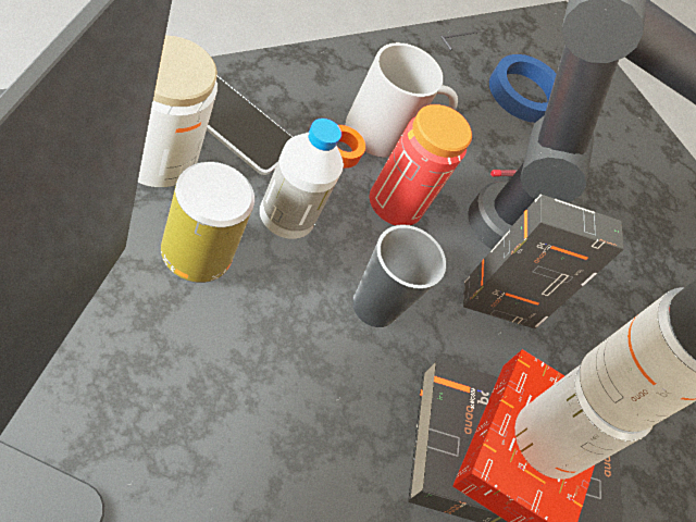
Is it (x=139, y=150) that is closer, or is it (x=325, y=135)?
(x=139, y=150)

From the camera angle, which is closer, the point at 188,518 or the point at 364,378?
the point at 188,518

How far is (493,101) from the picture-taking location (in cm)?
111.6

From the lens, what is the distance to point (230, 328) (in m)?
0.802

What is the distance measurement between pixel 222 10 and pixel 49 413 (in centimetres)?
195.2

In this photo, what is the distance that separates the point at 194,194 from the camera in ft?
2.421

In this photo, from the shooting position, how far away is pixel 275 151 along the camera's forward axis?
0.932m

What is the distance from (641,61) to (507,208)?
235mm

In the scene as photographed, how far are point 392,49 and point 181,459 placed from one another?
1.705 feet

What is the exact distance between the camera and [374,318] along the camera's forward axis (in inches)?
33.12

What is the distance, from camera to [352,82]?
1047mm

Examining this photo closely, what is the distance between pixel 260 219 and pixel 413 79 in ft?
0.865

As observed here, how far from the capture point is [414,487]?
76.8 cm

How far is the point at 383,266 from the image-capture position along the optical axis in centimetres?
77.3

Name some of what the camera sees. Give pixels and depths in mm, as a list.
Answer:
- can (645, 372): 600 mm
- cup (406, 263): 846 mm
- phone (246, 129): 935 mm

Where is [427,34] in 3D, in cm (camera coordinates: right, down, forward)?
(11.2, -31.8, 114.8)

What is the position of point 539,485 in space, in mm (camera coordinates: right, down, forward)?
(171, 201, 735)

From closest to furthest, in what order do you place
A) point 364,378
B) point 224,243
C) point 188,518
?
point 188,518 < point 224,243 < point 364,378
